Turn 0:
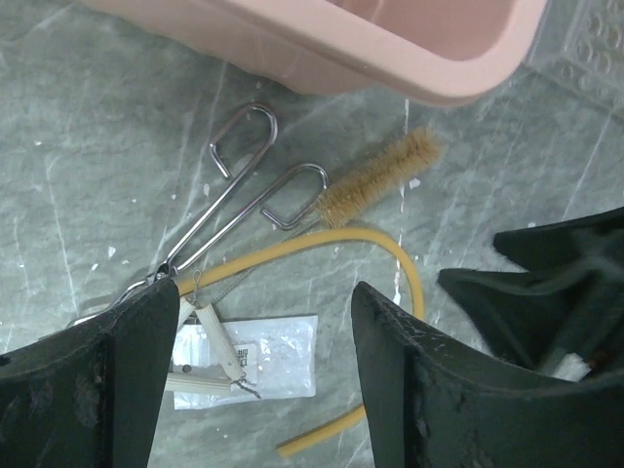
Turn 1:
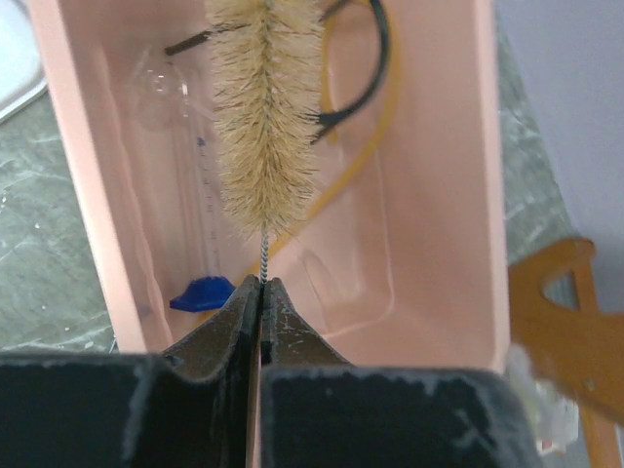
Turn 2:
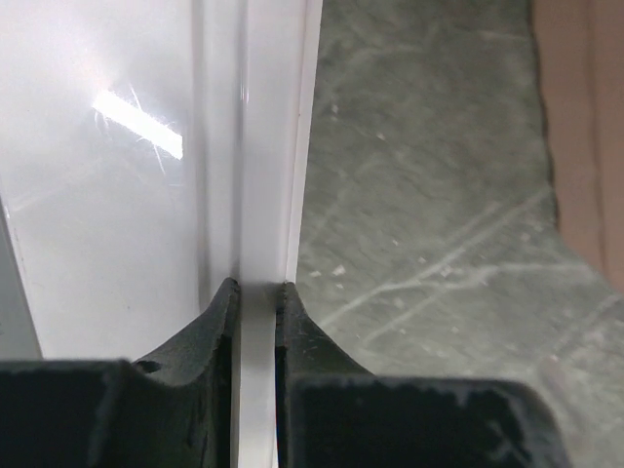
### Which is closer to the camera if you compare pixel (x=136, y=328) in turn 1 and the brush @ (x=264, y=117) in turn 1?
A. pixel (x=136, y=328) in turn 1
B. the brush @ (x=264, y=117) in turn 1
B

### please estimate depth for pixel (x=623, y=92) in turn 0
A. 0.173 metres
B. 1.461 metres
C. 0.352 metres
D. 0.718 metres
C

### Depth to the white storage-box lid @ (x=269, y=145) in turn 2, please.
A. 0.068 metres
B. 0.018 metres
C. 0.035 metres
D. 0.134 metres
D

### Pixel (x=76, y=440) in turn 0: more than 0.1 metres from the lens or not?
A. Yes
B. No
B

